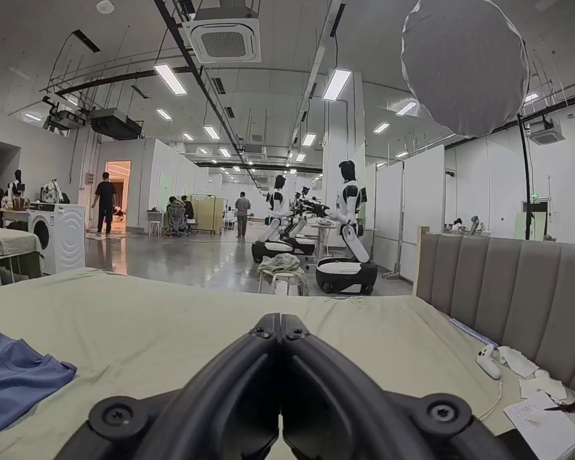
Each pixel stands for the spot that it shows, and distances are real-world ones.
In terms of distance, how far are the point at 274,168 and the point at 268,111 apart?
6.774 feet

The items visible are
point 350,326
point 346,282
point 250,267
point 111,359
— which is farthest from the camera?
point 250,267

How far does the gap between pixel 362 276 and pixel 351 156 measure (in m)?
4.460

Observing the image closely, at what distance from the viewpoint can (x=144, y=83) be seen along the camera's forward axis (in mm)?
5260

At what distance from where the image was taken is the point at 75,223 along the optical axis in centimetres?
207.1

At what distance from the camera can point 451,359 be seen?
0.524m

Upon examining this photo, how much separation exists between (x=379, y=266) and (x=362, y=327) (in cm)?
360.3

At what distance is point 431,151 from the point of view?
8.231ft

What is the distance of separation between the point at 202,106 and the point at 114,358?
783.2cm

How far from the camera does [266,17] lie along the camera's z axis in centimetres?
372.5

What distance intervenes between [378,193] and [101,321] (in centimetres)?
442.5

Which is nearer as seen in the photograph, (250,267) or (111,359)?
(111,359)

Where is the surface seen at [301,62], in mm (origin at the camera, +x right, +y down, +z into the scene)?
(430, -4505, 5332)

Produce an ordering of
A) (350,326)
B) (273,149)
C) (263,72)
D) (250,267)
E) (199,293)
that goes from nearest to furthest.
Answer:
1. (350,326)
2. (199,293)
3. (250,267)
4. (263,72)
5. (273,149)

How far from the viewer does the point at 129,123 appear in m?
5.387

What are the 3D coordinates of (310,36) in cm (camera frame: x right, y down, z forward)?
(59.3, -452.1, 430.2)

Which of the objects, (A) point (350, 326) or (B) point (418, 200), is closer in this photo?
(A) point (350, 326)

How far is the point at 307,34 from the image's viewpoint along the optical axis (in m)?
4.251

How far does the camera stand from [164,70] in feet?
10.682

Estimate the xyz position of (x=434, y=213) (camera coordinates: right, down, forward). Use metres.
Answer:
(1.785, -0.177, 2.513)

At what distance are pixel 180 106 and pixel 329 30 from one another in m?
5.346

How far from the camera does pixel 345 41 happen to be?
4335mm

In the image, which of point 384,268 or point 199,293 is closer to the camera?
point 199,293
